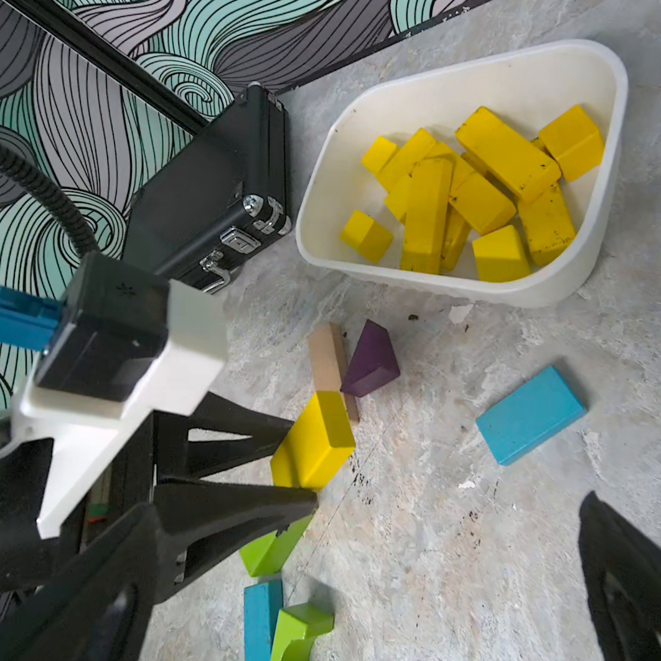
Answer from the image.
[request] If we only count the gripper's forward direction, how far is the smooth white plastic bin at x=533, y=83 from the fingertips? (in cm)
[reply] 26.9
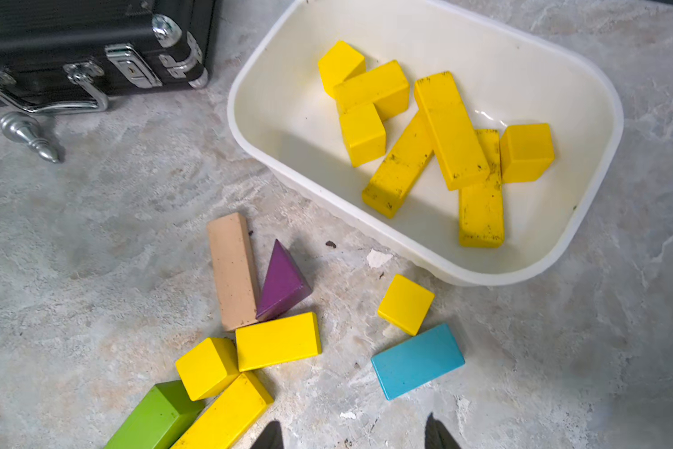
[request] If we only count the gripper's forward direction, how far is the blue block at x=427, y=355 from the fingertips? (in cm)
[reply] 10.1
